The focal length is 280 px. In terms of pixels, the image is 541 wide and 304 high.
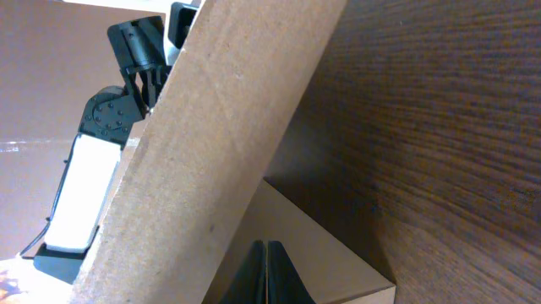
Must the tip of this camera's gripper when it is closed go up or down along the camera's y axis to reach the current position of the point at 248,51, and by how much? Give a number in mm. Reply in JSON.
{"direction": "up", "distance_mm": 61}

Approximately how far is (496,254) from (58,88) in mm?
953

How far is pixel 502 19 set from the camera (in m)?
0.086

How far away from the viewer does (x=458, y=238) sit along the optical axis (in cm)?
10.2

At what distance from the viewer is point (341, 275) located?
0.133m

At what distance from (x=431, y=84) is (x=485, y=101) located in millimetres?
22

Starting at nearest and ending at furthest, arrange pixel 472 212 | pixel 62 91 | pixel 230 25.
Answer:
1. pixel 230 25
2. pixel 472 212
3. pixel 62 91

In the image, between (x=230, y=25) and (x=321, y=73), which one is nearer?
(x=230, y=25)

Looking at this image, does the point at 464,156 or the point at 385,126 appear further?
the point at 385,126

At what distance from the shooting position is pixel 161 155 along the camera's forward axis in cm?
6.9

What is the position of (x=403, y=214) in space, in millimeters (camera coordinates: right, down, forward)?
(62, 29, 126)

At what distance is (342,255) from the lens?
0.505 ft

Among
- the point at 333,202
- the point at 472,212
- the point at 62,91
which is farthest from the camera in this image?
the point at 62,91

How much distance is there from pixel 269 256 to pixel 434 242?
0.076m

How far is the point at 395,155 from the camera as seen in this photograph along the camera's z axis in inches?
5.06

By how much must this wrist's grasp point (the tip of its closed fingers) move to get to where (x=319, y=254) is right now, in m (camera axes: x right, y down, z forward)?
(0.029, 0.022, 0.056)

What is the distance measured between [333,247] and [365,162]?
0.180 ft

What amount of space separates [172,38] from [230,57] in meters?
0.262

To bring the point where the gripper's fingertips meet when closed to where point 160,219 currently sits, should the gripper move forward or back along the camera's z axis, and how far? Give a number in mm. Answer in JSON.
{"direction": "back", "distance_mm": 21}

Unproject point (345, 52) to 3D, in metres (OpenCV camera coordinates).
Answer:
(0.045, -0.057, 0.159)

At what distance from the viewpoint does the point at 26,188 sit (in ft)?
2.359

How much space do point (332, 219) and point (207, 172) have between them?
126mm

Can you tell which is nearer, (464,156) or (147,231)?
(147,231)

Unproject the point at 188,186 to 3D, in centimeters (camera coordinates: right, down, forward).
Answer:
(-2.2, 0.9, 7.4)

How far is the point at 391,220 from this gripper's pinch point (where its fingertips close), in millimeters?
71

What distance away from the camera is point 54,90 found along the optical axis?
29.45 inches

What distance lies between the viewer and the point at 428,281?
11.5cm
